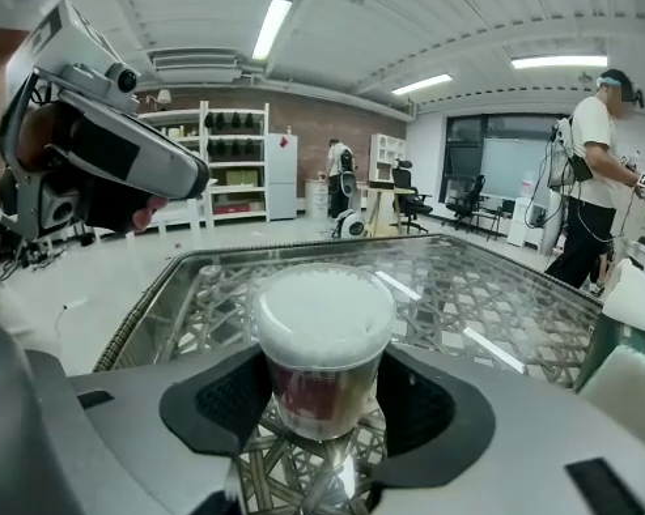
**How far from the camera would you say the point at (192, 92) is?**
approx. 240.2 centimetres

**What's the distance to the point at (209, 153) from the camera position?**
approx. 251.0 centimetres

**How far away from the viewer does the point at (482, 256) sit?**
approx. 34.5 centimetres

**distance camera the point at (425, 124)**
approx. 388.3 centimetres

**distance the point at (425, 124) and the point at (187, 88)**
approx. 510.9 centimetres

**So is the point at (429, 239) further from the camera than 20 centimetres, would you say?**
yes

